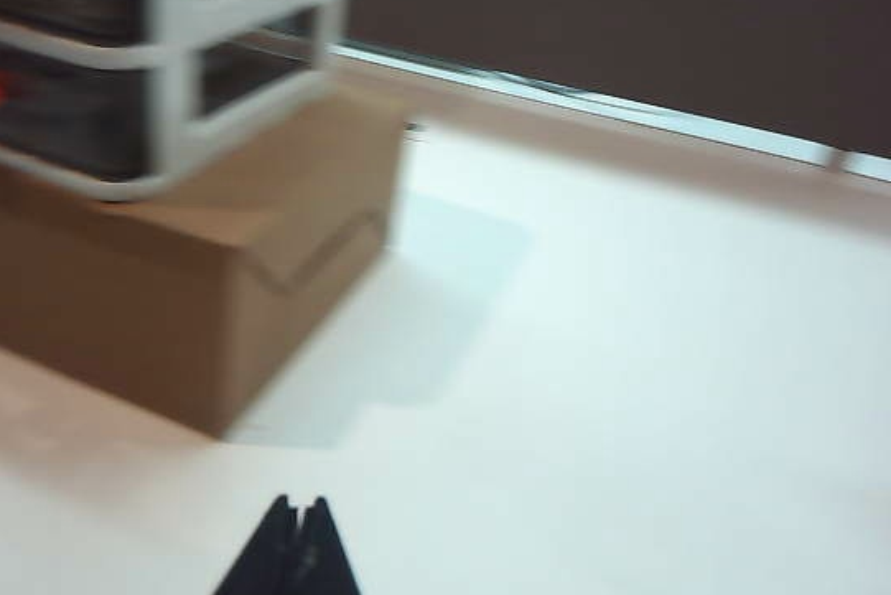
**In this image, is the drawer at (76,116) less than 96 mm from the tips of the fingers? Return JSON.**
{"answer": false}

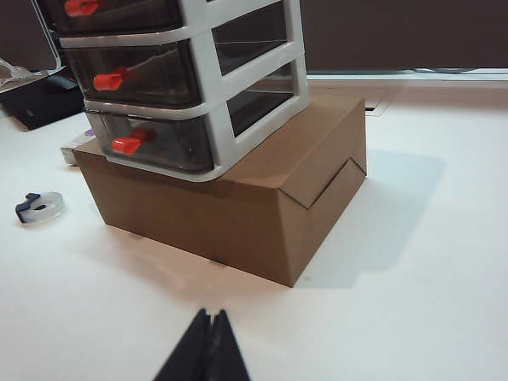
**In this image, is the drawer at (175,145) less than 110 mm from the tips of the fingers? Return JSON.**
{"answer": false}

